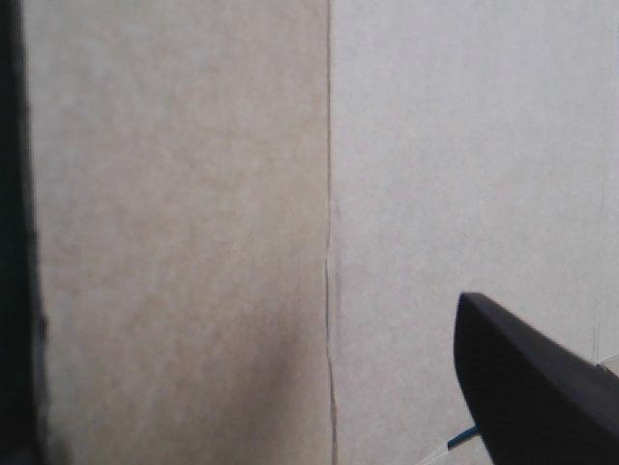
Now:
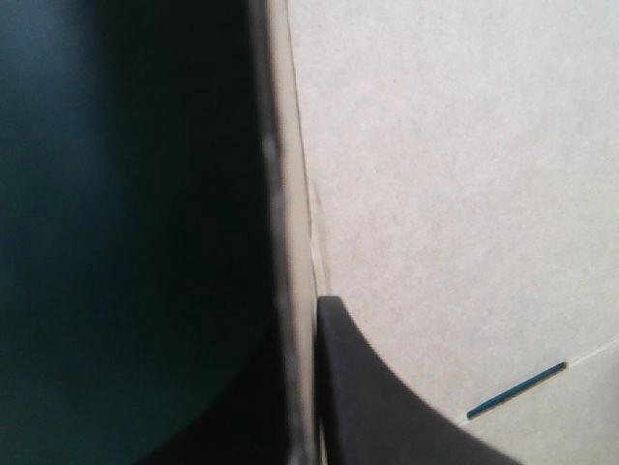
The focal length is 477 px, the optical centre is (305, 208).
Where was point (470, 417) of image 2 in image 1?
[450, 447]
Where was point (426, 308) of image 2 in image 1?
[414, 335]
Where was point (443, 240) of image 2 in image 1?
[431, 270]
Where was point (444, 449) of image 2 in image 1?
on the gripper
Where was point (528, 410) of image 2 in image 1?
hidden
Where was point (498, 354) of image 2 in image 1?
hidden
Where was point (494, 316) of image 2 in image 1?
hidden
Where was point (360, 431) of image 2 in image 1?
on the gripper
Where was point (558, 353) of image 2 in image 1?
hidden
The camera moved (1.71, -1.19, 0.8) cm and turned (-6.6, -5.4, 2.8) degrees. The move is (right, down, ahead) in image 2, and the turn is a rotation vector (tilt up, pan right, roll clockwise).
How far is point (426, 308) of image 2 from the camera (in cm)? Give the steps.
In image 1: (414, 335)
Lens distortion: small
Without the rotation = (414, 335) rotated by (6.6, 5.4, -2.8) degrees = (464, 274)
Disparity in x = 464 - 426 = 38 px
Pixels from centre = 464 - 305 = 159 px
Depth = (focal length * move right - pixels from centre * move ahead) / disparity = (477 * 1.71 - 159 * 0.8) / 38 = (815.67 - 127.2) / 38 = 688.47 / 38 = 18.1 cm
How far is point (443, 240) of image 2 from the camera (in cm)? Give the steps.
In image 1: (431, 270)
Lens distortion: small
Without the rotation = (431, 270) rotated by (6.6, 5.4, -2.8) degrees = (481, 208)
Disparity in x = 481 - 443 = 38 px
Pixels from centre = 481 - 305 = 176 px
Depth = (focal length * move right - pixels from centre * move ahead) / disparity = (477 * 1.71 - 176 * 0.8) / 38 = (815.67 - 140.8) / 38 = 674.87 / 38 = 17.8 cm
